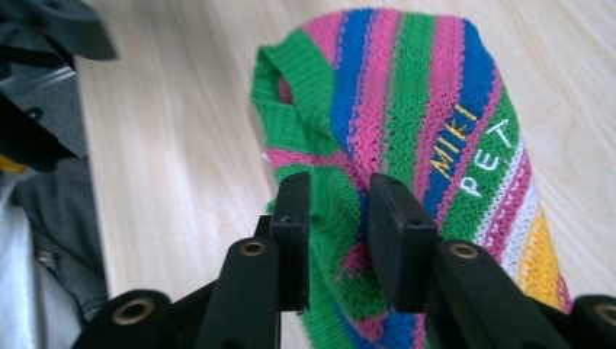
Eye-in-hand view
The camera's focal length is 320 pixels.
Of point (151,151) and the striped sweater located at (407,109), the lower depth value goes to the striped sweater located at (407,109).
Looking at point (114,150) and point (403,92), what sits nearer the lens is point (403,92).
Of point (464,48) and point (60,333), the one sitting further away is point (60,333).
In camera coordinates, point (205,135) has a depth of 188 mm.
